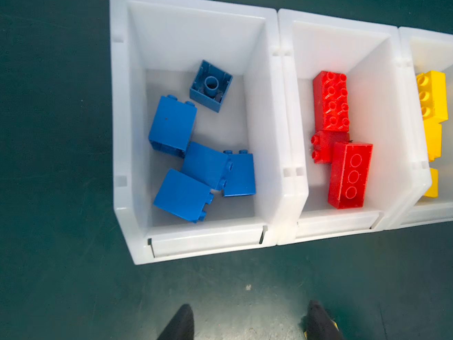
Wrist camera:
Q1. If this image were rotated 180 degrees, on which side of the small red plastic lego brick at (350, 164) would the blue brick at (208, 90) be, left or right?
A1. right

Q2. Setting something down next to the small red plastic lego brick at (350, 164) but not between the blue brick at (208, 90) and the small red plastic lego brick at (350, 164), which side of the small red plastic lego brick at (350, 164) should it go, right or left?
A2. right

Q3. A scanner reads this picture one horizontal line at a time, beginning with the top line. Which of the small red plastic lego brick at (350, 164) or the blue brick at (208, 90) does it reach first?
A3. the blue brick

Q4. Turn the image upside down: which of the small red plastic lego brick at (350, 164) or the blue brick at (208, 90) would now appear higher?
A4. the small red plastic lego brick

